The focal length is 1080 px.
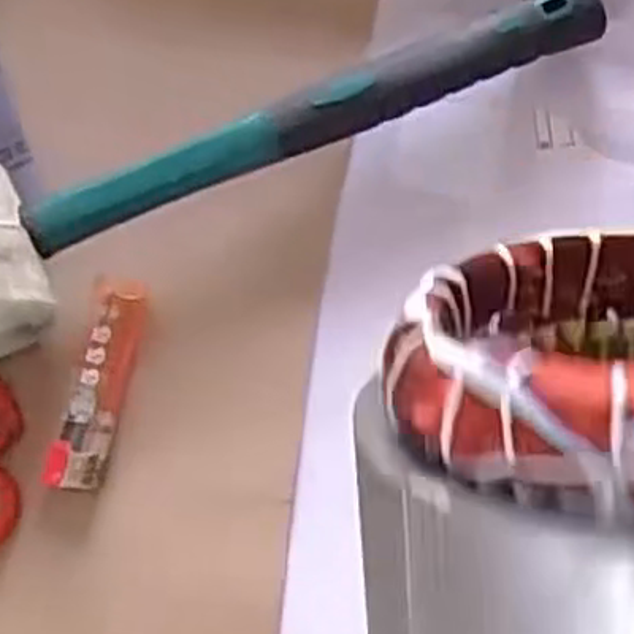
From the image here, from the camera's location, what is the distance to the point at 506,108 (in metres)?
0.446

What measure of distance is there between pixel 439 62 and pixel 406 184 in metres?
0.050

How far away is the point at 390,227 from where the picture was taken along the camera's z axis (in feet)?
1.442

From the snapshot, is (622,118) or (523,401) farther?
(622,118)

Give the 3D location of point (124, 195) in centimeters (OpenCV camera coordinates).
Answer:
(-7.3, -4.6, 42.2)

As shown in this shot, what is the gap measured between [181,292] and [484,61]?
152 mm

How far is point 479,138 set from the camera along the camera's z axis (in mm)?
443

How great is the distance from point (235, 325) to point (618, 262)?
0.171 m

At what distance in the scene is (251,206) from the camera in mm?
440

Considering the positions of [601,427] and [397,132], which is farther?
[397,132]

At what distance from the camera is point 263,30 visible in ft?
1.554

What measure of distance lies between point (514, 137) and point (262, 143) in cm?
10.5

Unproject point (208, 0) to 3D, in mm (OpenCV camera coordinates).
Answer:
(-45, -134, 470)

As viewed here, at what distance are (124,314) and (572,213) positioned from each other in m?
0.191

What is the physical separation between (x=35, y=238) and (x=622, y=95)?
0.243 meters

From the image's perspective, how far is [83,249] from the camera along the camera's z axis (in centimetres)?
42.4

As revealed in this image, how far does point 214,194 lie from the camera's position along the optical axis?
43.6 cm

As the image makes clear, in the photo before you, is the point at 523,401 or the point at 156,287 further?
the point at 156,287

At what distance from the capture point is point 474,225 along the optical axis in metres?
0.450

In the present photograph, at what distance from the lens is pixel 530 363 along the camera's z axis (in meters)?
0.232

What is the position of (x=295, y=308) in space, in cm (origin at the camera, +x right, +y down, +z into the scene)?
(-0.9, -0.3, 45.0)
